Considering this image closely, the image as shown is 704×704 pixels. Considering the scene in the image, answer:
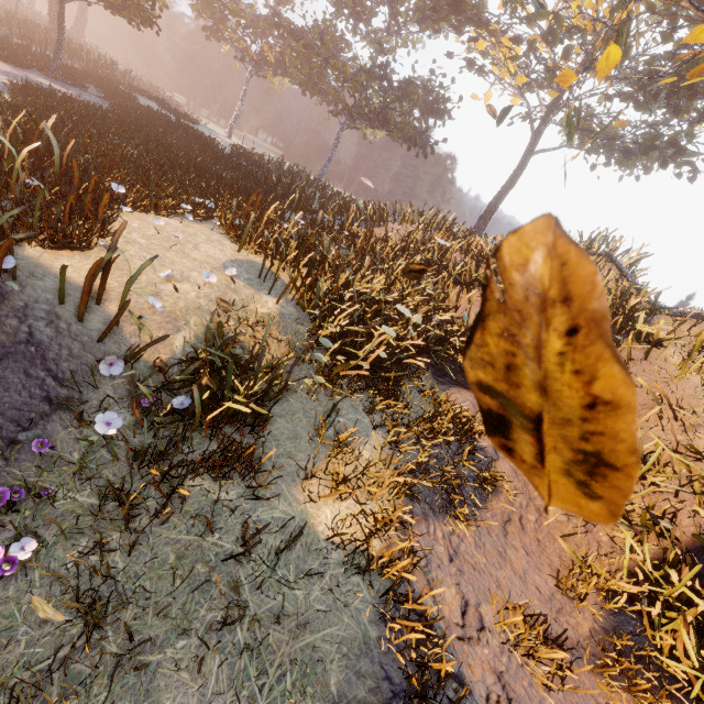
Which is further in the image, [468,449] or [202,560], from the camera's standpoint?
[468,449]

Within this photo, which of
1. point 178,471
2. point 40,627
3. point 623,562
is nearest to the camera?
point 40,627

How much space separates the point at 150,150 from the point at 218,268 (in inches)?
329

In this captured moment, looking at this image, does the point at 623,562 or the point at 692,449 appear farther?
the point at 692,449

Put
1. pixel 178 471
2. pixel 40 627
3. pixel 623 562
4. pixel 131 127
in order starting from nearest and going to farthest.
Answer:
pixel 40 627
pixel 178 471
pixel 623 562
pixel 131 127

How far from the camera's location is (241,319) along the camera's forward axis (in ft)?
20.0

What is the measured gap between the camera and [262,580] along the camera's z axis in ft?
10.5

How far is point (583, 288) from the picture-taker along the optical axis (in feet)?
0.96

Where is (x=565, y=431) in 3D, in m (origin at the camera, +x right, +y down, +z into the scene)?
(0.21, 0.08, 0.34)

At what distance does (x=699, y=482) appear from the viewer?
6176 mm

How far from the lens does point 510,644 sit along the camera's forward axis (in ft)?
14.9

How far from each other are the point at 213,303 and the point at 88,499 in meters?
3.46

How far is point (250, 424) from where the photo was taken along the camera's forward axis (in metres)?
5.07

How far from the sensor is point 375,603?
370 cm

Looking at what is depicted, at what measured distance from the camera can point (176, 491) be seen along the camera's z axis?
3.79 m

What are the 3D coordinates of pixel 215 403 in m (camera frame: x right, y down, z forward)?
(-1.72, 0.64, 4.43)

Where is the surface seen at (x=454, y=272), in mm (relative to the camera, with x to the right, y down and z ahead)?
(3522, -2731, 12055)

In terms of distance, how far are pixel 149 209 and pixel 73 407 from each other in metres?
5.73

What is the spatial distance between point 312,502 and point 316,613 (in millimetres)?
1162

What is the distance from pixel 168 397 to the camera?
475 centimetres

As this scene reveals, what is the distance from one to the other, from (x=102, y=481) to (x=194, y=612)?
63.1 inches

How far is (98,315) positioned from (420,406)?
5.94 m

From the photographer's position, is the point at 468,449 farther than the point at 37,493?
Yes
